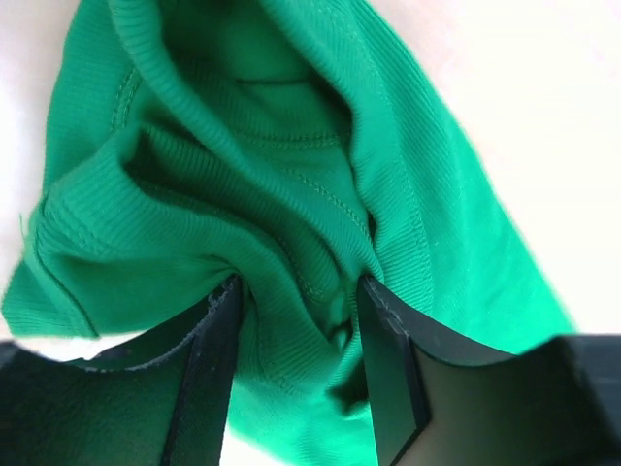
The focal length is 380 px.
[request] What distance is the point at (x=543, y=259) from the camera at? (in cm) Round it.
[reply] About 21 cm
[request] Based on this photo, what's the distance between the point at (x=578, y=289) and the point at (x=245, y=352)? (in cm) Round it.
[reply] About 21 cm
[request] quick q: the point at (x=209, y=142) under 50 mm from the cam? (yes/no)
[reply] No
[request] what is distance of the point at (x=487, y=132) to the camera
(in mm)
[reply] About 169 mm
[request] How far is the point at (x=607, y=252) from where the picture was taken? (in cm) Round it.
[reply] About 23 cm
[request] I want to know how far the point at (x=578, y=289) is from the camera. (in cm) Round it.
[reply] About 23 cm
